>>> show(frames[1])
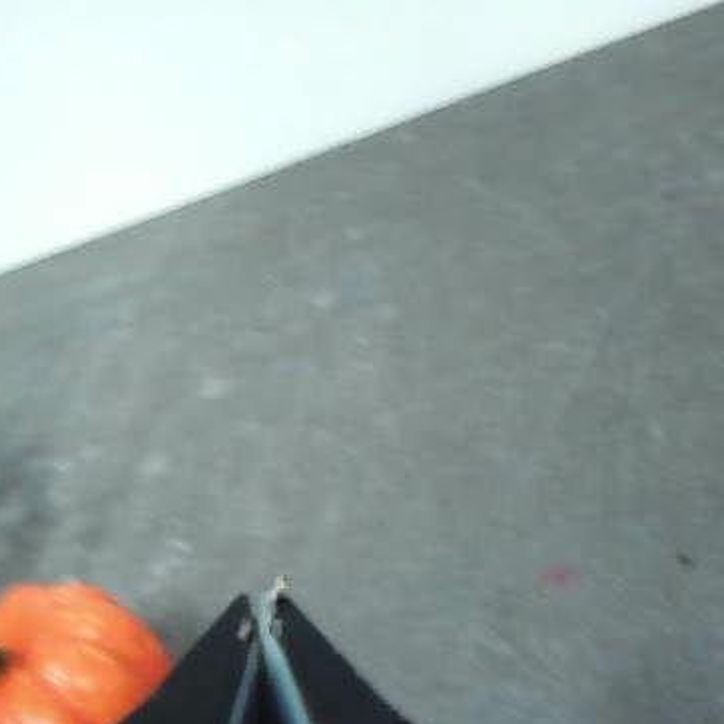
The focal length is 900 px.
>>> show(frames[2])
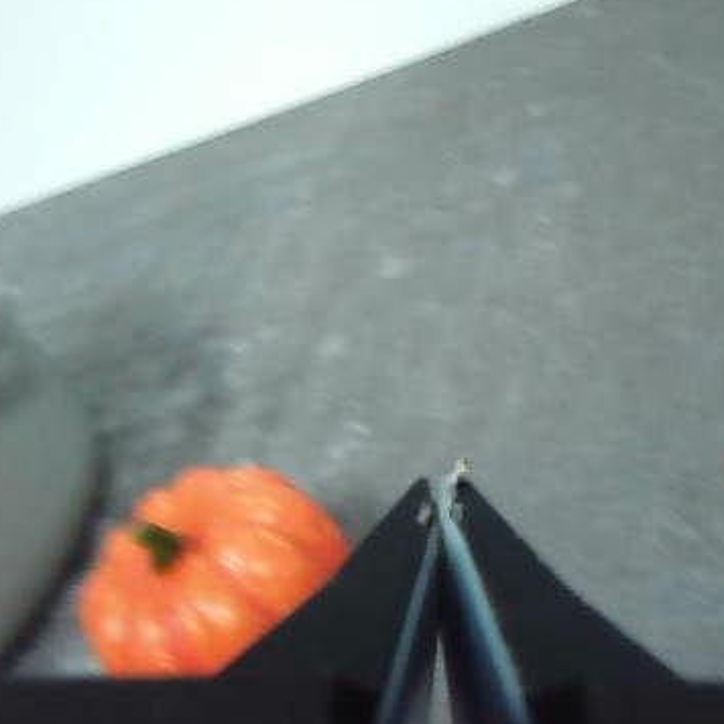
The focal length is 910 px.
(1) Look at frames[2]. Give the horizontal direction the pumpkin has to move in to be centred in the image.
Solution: right
